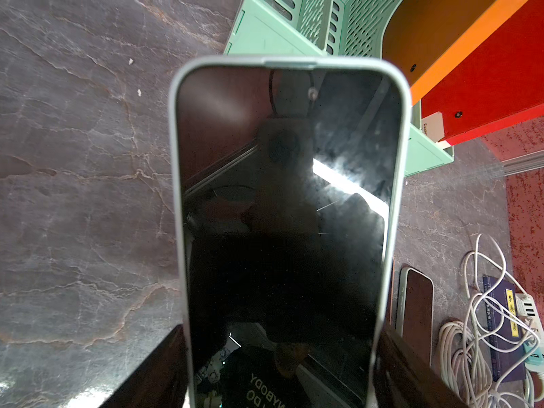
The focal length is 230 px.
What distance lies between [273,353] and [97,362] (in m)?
0.17

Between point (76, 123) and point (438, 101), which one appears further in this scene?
point (438, 101)

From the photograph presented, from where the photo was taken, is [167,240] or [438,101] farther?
[438,101]

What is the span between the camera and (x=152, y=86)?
227mm

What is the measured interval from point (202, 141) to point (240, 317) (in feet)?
0.19

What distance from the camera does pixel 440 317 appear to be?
0.39 metres

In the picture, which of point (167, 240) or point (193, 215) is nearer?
point (193, 215)

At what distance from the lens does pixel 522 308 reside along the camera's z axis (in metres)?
0.55

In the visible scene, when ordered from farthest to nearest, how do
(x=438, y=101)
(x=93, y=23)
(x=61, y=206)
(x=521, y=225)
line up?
(x=521, y=225), (x=438, y=101), (x=93, y=23), (x=61, y=206)

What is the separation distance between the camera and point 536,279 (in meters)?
0.58

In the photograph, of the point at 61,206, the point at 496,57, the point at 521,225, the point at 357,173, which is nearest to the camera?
the point at 357,173

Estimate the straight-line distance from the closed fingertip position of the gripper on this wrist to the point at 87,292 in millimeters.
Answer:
164

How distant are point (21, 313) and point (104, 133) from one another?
13.5 centimetres

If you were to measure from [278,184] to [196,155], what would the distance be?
28 millimetres

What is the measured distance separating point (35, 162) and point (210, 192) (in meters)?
0.19

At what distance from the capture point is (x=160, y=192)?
21.2 centimetres

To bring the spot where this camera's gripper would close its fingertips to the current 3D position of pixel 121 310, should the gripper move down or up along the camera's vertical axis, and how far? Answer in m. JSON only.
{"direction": "down", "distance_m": 0.028}

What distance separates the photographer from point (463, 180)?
0.52m

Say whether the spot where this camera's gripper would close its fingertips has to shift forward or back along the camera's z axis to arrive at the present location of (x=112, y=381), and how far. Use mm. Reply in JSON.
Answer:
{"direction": "forward", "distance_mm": 79}

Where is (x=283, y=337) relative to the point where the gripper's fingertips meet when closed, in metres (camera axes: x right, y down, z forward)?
(0.001, -0.005, -0.014)

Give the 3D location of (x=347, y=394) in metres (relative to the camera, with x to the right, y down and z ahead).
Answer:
(0.028, 0.066, 0.084)

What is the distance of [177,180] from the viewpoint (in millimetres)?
76

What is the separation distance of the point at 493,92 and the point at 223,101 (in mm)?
340

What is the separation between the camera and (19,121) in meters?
0.18

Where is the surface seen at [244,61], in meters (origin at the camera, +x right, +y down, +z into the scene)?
(-0.008, -0.039, 0.068)

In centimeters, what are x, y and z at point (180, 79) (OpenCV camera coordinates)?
(-2.8, -3.5, 7.0)

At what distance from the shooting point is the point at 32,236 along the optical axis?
16.9 cm
